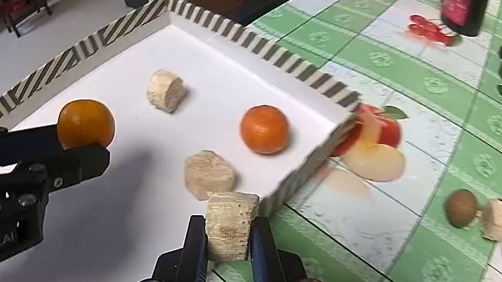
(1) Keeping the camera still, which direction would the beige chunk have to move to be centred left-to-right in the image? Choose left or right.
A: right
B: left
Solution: A
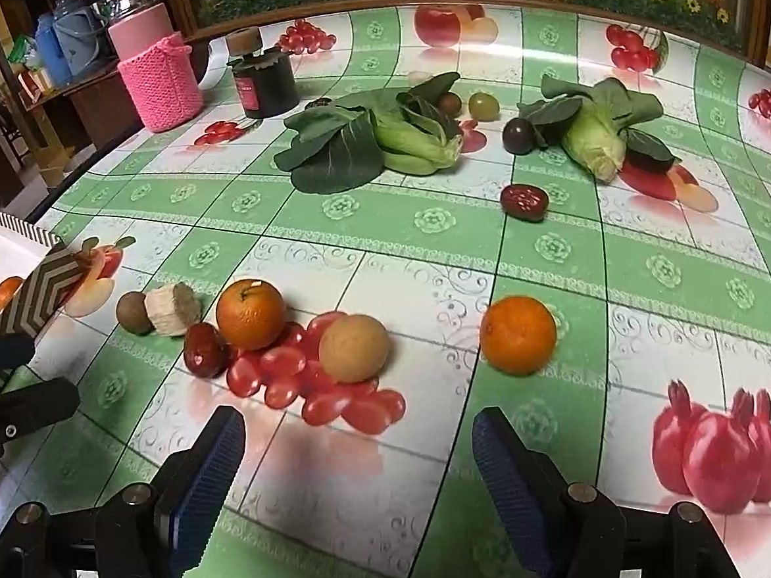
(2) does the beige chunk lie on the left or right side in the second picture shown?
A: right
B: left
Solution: B
